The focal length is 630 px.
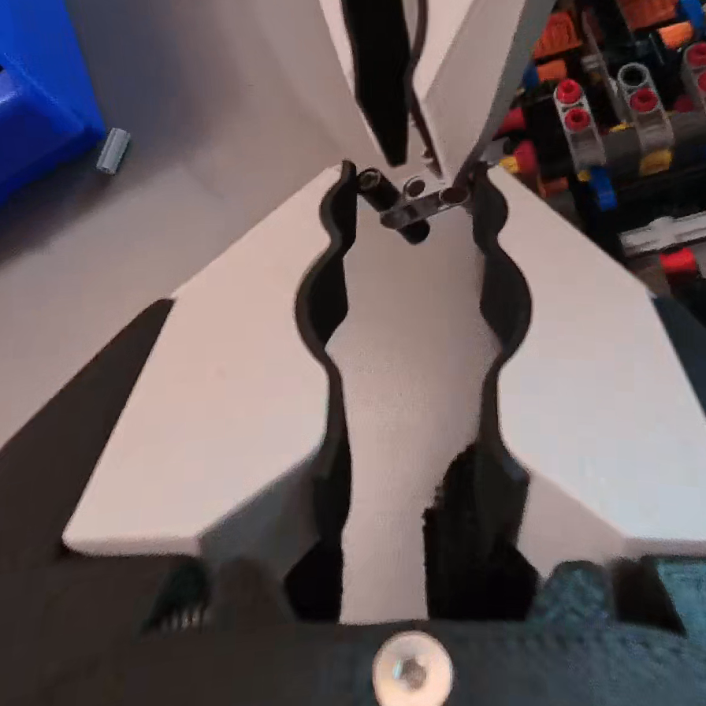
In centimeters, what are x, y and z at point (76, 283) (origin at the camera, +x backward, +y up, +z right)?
(-23.8, 2.9, -9.7)

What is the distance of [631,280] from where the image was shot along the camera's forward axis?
3.63 inches

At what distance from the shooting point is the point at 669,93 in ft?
0.476

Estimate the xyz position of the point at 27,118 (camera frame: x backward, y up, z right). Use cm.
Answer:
(-20.2, 7.7, -10.2)

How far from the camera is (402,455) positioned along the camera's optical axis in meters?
0.185

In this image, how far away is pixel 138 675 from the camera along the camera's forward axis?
5.7 cm

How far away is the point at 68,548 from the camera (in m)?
0.070

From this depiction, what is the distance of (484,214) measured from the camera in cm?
11.8

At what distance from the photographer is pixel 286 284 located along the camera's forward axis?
0.097 m

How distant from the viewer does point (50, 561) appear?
6.9 cm

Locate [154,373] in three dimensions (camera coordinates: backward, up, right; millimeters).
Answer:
(-86, -1, -24)

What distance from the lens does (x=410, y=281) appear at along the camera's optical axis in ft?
0.633
